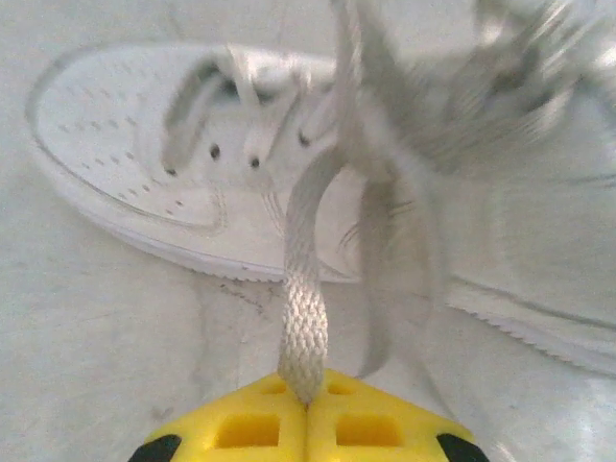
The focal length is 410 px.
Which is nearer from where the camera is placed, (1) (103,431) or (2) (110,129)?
(2) (110,129)

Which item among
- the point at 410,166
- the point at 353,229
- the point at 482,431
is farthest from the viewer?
the point at 482,431

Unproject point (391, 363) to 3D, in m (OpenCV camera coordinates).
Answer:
(0.034, 0.054, 0.165)

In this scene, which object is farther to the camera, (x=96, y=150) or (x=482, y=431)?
(x=482, y=431)

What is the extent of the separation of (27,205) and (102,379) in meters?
0.09

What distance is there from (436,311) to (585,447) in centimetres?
7.3

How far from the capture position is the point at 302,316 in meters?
0.08

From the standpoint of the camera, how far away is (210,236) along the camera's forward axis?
0.13 metres

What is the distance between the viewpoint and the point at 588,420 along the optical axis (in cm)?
15.5

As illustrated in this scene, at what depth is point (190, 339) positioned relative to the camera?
17.2cm

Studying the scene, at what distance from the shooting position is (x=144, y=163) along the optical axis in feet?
0.41

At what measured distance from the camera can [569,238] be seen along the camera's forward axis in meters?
0.08

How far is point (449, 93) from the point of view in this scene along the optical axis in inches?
3.38

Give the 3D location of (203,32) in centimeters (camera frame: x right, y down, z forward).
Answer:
(-5.5, -10.5, 21.6)

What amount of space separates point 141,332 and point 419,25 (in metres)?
0.20

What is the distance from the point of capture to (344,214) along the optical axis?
111mm

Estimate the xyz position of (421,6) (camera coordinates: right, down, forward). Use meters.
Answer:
(0.059, -0.117, 0.214)

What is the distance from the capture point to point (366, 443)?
0.07m

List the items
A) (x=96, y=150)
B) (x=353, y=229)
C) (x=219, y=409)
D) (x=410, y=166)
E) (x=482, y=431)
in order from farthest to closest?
(x=482, y=431), (x=96, y=150), (x=353, y=229), (x=410, y=166), (x=219, y=409)

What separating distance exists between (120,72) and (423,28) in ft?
0.49

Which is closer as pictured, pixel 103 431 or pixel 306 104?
pixel 306 104

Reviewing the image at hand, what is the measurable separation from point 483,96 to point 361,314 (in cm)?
10.9

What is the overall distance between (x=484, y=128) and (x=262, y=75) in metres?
0.07
